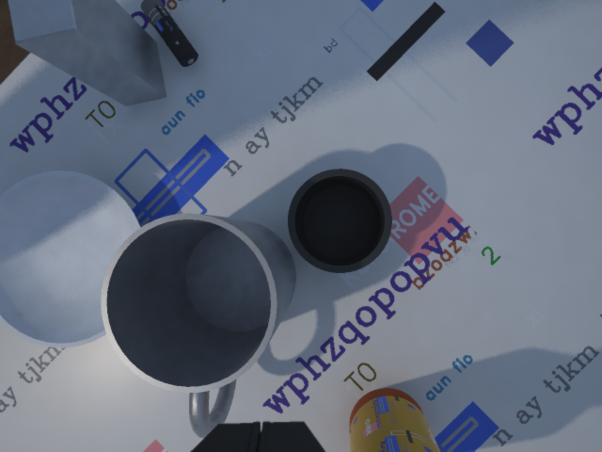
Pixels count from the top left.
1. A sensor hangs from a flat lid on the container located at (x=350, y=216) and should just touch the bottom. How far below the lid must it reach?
2.0 in
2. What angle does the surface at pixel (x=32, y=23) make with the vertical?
90°
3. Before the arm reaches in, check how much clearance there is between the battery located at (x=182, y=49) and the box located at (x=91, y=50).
0.2 in
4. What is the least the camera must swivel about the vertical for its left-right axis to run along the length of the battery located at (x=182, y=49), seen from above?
55°
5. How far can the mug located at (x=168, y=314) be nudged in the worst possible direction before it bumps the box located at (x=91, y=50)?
3.8 in
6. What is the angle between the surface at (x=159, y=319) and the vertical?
1°
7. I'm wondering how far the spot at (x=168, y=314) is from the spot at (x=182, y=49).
7.0 in
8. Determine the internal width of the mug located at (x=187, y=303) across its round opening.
3.1 in
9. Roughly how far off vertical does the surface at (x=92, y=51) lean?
0°
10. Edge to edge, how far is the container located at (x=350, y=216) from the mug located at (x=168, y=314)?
0.4 in
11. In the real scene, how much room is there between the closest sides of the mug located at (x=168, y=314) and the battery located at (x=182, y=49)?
4.4 in
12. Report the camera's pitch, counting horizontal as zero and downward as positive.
85°
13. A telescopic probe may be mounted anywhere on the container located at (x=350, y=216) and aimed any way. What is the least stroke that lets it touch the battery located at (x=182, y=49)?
4.8 in
